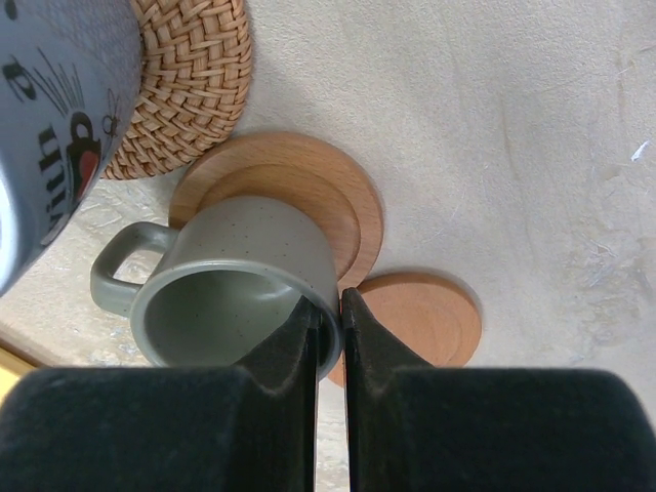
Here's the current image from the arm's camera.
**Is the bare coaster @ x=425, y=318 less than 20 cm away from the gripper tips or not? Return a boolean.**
true

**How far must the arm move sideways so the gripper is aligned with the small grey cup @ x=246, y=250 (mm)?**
24 to the left

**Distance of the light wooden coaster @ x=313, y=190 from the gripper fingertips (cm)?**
4

